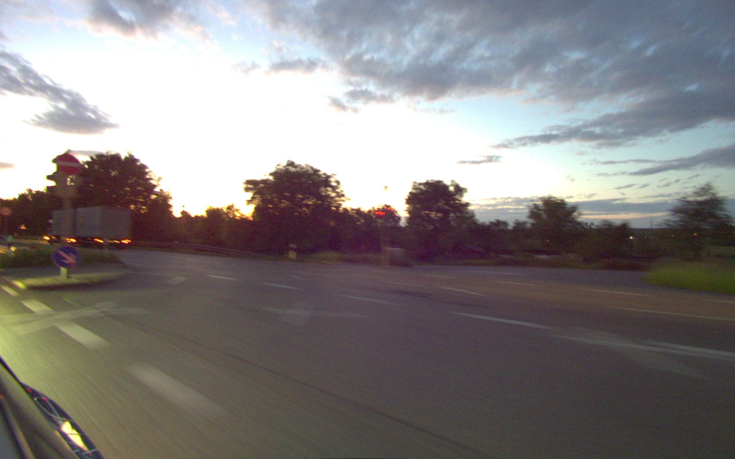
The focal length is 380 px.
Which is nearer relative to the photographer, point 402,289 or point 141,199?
point 402,289

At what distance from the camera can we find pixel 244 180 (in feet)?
93.9

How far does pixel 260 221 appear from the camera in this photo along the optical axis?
32.8 metres

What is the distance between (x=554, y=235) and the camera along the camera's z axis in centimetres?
6226

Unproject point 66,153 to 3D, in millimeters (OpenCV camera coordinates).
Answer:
(-7944, -1950, 10256)

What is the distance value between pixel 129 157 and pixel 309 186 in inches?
1611

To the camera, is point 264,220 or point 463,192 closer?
point 264,220

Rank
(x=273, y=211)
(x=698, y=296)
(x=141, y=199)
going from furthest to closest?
(x=141, y=199) → (x=273, y=211) → (x=698, y=296)

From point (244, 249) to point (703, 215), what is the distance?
2299 inches

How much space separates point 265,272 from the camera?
15.8 metres

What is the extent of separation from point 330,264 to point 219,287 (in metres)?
12.6

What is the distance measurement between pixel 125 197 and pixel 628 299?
5266 centimetres

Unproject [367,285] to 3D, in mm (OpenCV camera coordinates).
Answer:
(164, 1678, 11551)

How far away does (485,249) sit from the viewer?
71.3 m

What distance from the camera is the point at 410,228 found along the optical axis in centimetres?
6039

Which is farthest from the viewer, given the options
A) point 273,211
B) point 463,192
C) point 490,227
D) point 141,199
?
point 490,227

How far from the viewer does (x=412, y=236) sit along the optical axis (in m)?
58.6

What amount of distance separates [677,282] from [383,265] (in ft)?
43.0

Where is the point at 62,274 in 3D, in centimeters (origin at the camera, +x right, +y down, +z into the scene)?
(-991, 150, 1263)

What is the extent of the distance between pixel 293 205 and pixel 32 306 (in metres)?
24.7

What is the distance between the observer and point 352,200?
165 feet

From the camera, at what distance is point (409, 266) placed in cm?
2256

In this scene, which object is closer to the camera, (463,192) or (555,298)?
(555,298)
